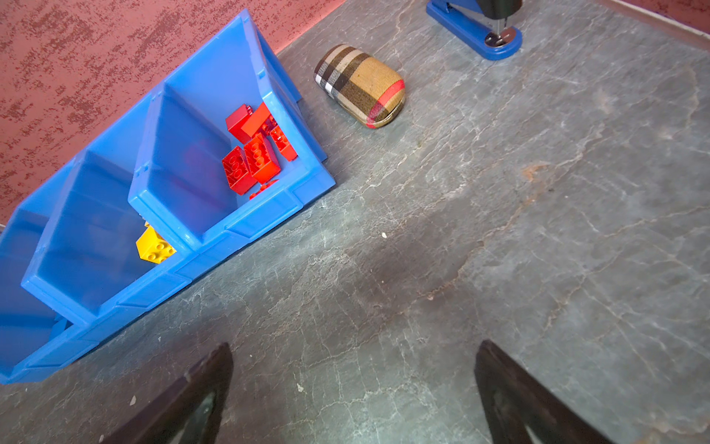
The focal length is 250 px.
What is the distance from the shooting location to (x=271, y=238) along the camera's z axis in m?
0.290

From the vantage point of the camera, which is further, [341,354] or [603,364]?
[341,354]

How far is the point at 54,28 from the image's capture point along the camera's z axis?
396 mm

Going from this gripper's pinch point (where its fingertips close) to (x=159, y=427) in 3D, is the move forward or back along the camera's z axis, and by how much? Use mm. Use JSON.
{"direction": "back", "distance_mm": 33}

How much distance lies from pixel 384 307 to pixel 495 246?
96mm

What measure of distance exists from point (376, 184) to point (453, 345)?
0.491ft

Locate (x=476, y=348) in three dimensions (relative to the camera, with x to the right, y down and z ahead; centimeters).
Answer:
(8.5, 8.4, 16.8)

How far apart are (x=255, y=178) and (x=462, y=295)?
0.844 ft

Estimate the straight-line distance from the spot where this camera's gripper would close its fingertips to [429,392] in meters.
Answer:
0.111

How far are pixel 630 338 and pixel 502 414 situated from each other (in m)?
0.125

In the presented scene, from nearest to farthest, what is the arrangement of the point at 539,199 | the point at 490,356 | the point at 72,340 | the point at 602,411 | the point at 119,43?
1. the point at 490,356
2. the point at 602,411
3. the point at 539,199
4. the point at 72,340
5. the point at 119,43

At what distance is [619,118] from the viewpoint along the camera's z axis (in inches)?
7.45

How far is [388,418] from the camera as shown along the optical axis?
17.3 cm

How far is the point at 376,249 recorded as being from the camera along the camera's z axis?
229 mm

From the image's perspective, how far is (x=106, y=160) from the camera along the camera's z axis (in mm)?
376

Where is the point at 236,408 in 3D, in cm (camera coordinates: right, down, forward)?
(-10.1, 16.1, 22.2)

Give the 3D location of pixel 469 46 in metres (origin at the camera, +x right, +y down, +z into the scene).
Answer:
(0.135, -0.181, 0.284)

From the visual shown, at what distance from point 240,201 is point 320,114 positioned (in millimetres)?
156

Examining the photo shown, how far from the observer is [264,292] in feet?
0.861

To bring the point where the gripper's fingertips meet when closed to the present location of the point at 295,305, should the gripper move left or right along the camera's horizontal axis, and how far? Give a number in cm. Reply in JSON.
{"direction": "left", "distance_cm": 5.2}

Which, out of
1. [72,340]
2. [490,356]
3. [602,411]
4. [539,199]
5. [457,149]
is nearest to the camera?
[490,356]

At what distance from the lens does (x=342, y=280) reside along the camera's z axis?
23.1cm

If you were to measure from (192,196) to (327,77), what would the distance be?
0.682 feet

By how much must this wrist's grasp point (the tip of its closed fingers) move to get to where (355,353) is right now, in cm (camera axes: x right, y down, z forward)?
(0.5, 5.3, 10.5)

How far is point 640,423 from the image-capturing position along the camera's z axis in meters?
0.127

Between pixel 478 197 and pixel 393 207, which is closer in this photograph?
pixel 478 197

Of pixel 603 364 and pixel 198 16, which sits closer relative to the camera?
pixel 603 364
